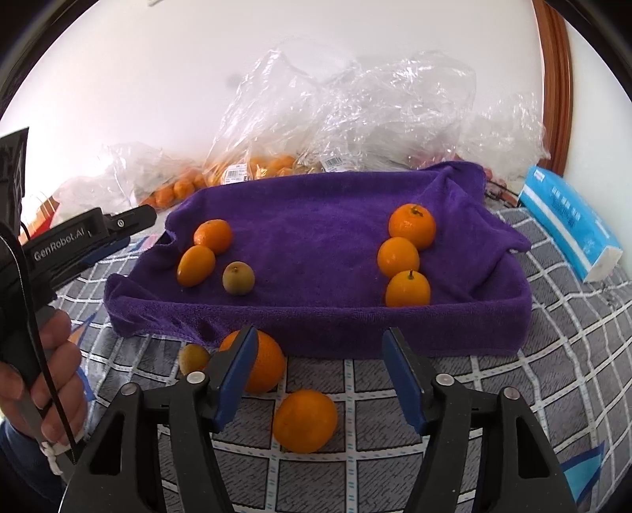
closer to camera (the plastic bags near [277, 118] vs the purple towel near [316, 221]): The purple towel
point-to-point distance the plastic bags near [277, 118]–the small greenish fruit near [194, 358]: 35 cm
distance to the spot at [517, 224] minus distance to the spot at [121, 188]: -4 cm
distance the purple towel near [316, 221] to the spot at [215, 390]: 21 cm
